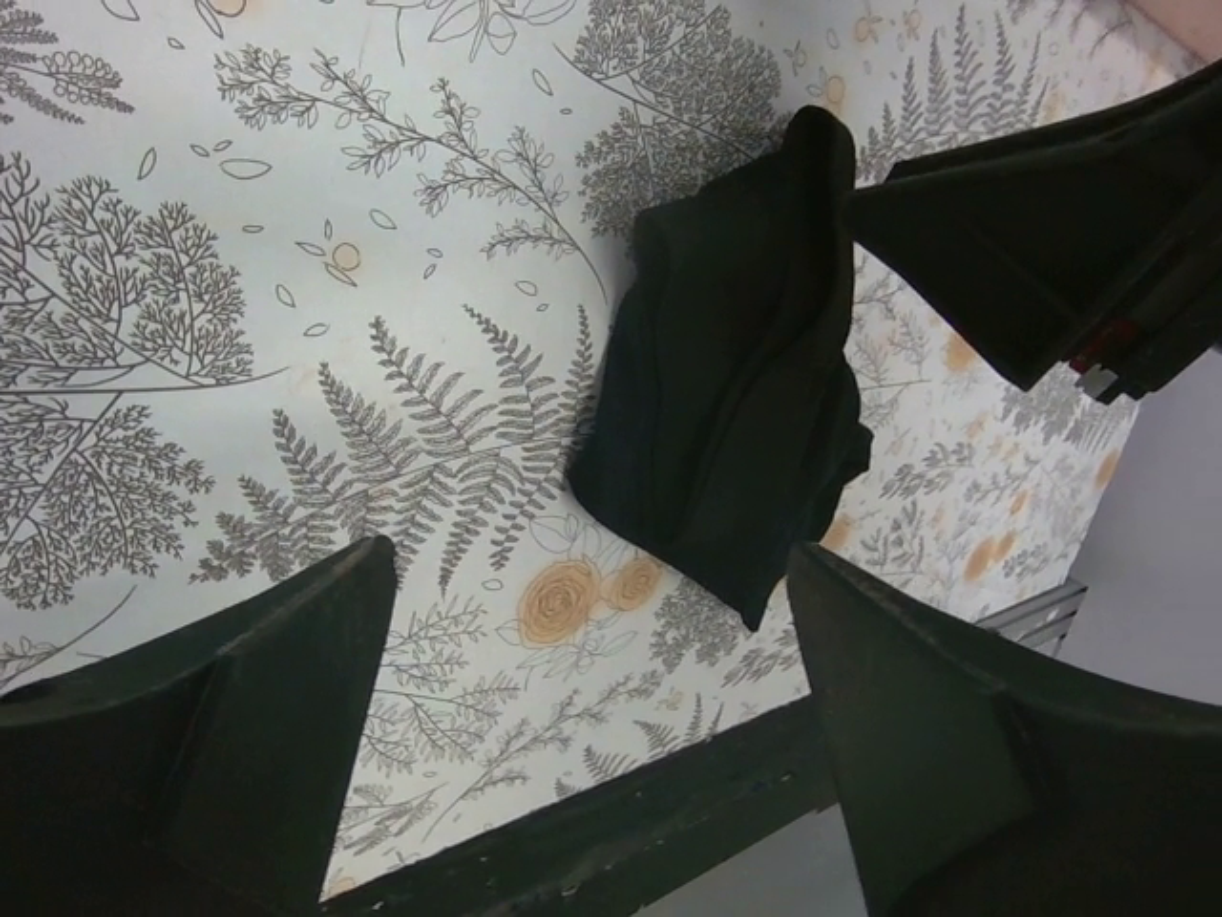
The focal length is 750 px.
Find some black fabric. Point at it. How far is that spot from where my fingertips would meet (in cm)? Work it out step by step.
Where the fingertips would meet: pixel (589, 556), depth ≈ 14.9 cm
Black fabric: pixel (728, 444), depth ≈ 28.6 cm
Ahead = object depth − fingertip depth = 28.6 − 14.9 = 13.7 cm
Right of the fingertips ≈ 5.2 cm
Down from the fingertips ≈ -2.6 cm
Distance = √(ahead² + right² + down²) = √(13.7² + 5.2² + (-2.6)²) = 14.9 cm
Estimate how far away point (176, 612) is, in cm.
20.9
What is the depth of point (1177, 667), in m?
0.714
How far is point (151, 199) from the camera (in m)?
0.170
